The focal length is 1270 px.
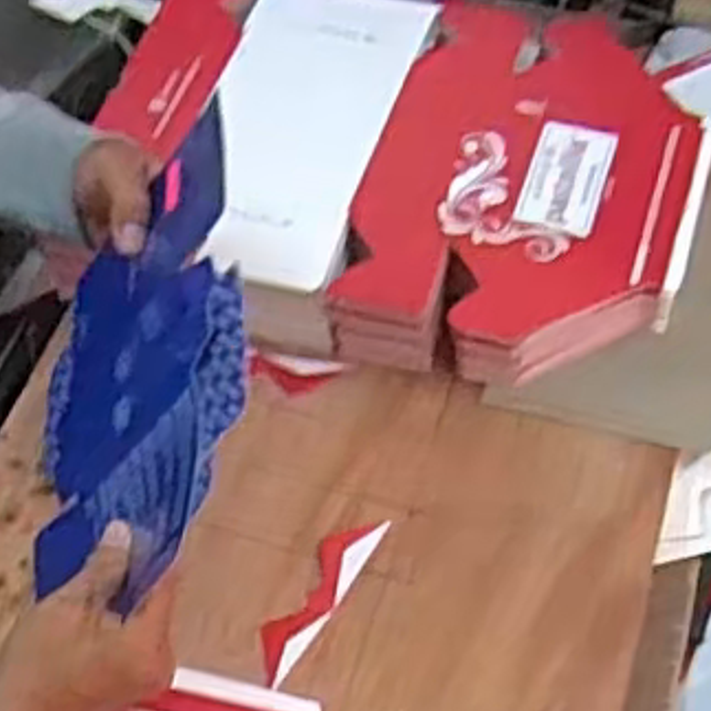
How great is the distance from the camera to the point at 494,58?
911 millimetres

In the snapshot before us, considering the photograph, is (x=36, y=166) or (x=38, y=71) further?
(x=38, y=71)

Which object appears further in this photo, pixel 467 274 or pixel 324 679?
pixel 467 274

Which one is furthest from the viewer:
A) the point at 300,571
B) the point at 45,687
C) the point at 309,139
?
the point at 309,139

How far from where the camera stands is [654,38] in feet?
3.540

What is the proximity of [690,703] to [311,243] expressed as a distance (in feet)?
1.140

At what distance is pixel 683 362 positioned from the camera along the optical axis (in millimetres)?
824

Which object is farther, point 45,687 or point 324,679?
point 324,679

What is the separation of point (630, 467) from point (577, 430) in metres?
0.039

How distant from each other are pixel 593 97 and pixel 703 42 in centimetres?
19.5

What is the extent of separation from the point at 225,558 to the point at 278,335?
0.546 feet

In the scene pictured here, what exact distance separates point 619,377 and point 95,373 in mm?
333

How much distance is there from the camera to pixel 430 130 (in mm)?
840

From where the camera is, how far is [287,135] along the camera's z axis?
2.735ft

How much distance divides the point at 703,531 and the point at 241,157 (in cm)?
36.9

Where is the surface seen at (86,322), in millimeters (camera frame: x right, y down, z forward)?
(-156, -19, 732)

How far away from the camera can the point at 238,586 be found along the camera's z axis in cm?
72.6

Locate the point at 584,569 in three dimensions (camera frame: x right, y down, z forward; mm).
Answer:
(131, 122, 724)

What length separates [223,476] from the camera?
773 millimetres

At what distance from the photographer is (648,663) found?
0.709 m

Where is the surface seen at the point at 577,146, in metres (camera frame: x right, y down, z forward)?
(0.142, -0.134, 0.831)

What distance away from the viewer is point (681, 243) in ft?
2.592

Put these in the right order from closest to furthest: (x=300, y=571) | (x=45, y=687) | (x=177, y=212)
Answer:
(x=45, y=687) < (x=177, y=212) < (x=300, y=571)
